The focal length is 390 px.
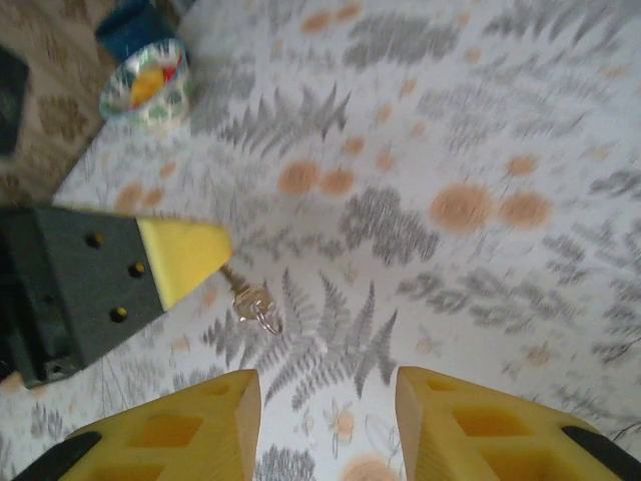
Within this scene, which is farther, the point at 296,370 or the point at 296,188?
the point at 296,188

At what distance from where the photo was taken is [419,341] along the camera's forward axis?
249 mm

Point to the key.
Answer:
(248,302)

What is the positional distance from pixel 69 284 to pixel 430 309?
20.2cm

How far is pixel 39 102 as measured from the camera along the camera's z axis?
54.7cm

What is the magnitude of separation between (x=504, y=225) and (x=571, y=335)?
8.0cm

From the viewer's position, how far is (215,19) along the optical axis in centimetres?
58.5

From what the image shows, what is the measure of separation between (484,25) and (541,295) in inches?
10.62

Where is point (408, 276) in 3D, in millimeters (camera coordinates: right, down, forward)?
(59, 25, 273)

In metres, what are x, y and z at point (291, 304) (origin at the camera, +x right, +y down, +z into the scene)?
(-0.024, 0.048, 0.297)

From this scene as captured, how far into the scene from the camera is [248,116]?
1.416 feet

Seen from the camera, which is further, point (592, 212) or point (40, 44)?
point (40, 44)

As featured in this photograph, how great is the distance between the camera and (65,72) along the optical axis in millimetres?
569

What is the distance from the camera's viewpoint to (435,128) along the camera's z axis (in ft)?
1.074

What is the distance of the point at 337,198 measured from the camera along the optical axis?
0.330m

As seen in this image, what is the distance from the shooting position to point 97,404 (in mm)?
319

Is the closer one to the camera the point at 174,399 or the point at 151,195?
the point at 174,399

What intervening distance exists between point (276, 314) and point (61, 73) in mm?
532
